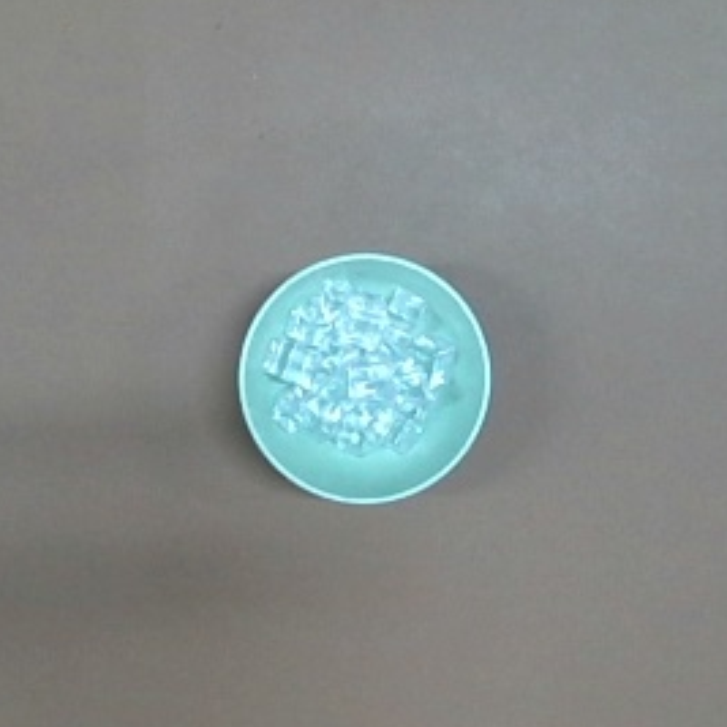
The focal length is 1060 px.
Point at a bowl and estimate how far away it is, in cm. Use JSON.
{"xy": [368, 483], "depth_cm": 59.1}
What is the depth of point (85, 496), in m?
0.630
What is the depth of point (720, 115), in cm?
59.2
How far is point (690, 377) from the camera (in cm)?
61.5
